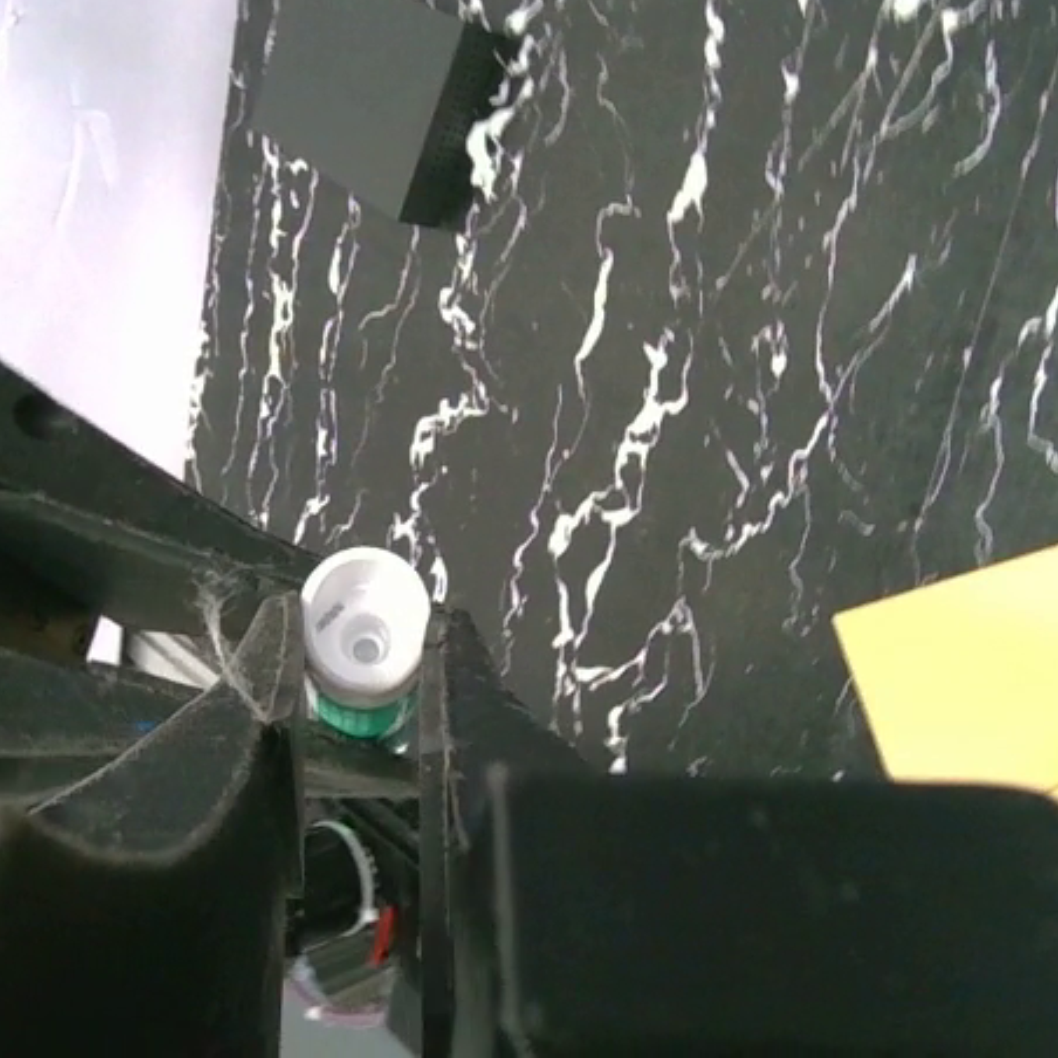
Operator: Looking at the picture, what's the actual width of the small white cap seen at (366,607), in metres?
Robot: 0.017 m.
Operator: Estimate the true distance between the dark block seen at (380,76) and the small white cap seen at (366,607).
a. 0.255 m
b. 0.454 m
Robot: b. 0.454 m
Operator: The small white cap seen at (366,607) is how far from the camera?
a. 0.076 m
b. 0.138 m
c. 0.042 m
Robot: b. 0.138 m
